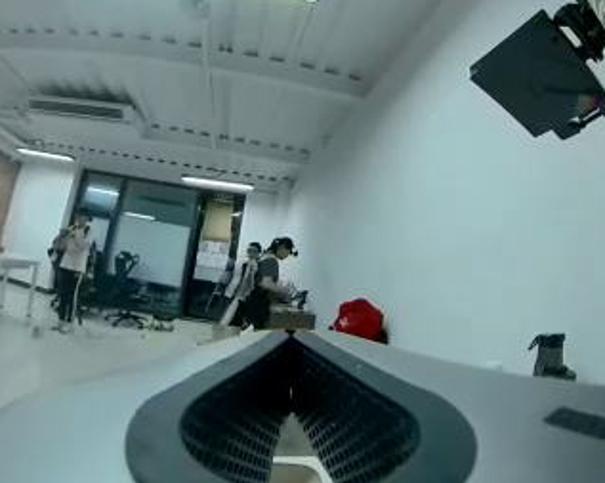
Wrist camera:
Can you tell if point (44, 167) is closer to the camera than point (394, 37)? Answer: no
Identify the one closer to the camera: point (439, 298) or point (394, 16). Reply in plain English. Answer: Point (439, 298) is closest.
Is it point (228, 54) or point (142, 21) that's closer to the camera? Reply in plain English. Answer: It's point (142, 21).
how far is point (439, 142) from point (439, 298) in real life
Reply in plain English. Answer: roughly 2.6 ft
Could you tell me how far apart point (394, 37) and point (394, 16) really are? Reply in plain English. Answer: Roughly 0.7 ft.
